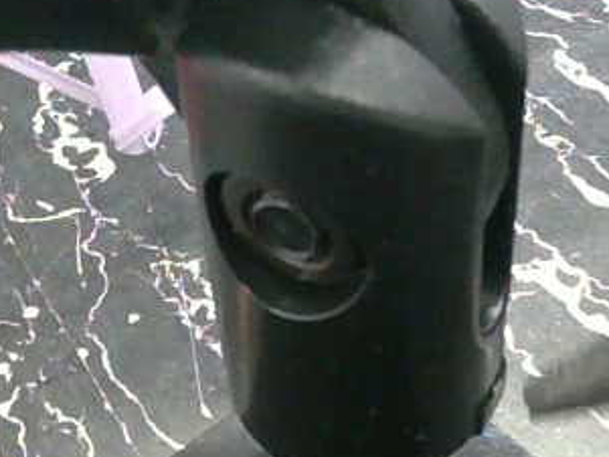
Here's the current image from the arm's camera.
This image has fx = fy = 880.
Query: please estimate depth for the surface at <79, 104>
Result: about 498 mm
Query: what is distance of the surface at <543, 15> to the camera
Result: about 507 mm
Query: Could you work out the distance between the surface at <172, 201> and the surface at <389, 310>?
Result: about 387 mm
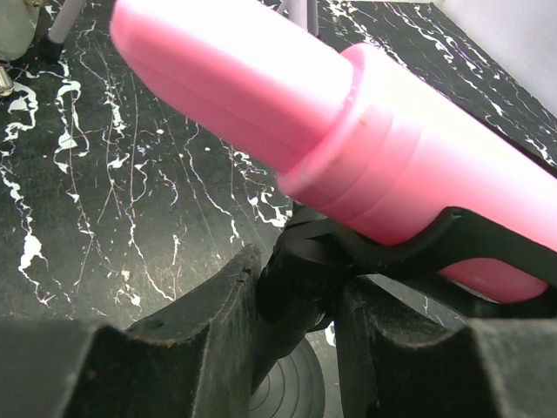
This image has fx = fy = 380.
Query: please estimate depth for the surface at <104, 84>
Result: about 394 mm
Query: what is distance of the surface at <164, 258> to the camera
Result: about 296 mm
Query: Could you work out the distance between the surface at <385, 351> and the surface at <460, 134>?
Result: about 45 mm
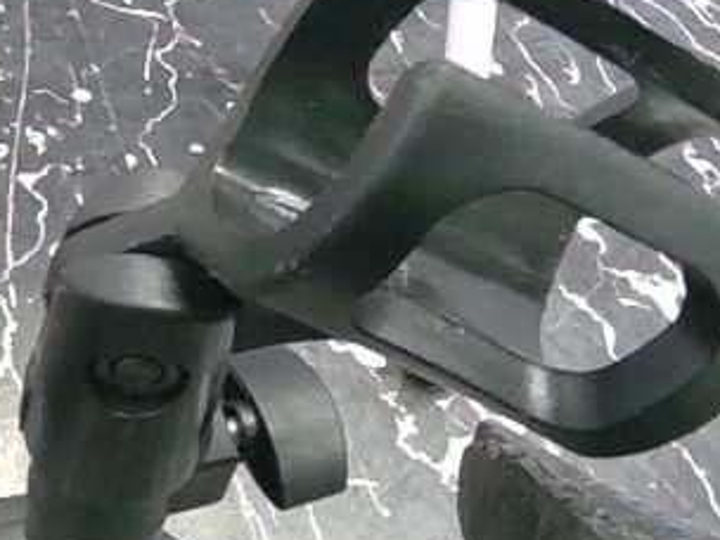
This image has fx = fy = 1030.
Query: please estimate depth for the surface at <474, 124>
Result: about 90 mm
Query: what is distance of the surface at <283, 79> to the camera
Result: about 112 mm
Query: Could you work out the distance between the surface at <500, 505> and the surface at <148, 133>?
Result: about 279 mm
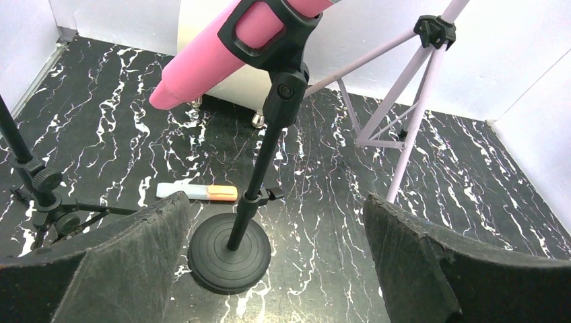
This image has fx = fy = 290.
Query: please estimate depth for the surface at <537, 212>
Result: about 668 mm
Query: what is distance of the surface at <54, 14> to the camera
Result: about 568 mm
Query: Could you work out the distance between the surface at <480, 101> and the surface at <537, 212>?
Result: about 343 mm
